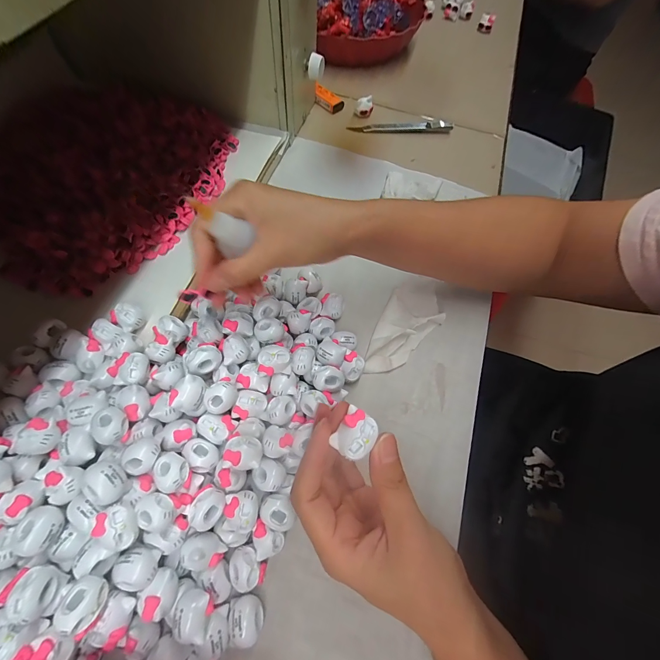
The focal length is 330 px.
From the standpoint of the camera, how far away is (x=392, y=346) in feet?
1.001

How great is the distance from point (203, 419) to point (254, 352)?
66 mm

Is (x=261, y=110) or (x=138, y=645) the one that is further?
(x=261, y=110)

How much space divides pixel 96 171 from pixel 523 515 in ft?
1.654

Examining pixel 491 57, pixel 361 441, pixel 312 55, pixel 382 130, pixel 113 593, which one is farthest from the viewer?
pixel 491 57

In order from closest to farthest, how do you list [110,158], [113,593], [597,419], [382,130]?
[113,593], [597,419], [110,158], [382,130]

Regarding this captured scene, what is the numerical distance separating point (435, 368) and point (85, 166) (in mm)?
396

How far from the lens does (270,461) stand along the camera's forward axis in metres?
0.235

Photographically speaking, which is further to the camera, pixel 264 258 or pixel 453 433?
pixel 453 433

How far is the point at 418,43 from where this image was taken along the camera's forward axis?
25.67 inches

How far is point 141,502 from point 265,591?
0.106m

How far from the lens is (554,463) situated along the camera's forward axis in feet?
0.886

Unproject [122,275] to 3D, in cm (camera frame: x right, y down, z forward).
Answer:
(-19.6, -5.2, 31.1)

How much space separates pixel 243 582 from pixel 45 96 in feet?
1.667

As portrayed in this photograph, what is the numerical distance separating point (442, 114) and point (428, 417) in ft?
2.646

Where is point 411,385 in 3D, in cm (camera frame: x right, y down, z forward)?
(7.3, 5.0, 29.7)

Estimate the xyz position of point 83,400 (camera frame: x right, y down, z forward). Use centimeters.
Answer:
(-17.2, 4.9, 23.0)

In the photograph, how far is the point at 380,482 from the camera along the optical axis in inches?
6.70

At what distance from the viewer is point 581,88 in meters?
0.878

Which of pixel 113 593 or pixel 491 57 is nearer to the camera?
pixel 113 593

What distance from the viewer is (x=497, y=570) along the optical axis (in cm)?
26.0

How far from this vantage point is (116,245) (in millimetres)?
304

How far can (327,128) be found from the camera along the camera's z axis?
18.25 inches
